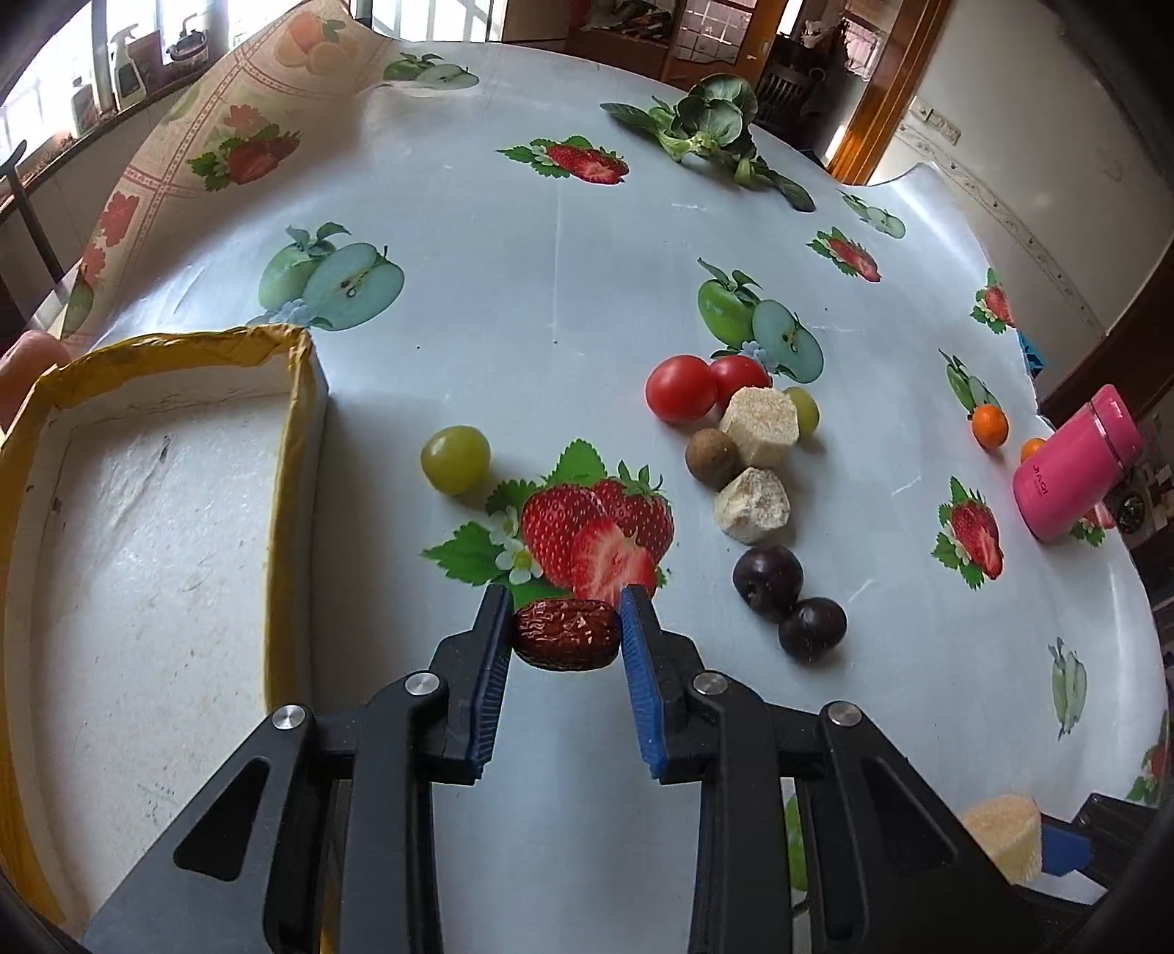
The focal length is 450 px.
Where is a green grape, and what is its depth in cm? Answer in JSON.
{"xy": [454, 459], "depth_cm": 15.7}
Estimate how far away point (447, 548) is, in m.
0.159
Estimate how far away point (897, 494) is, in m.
0.205
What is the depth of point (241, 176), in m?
0.211
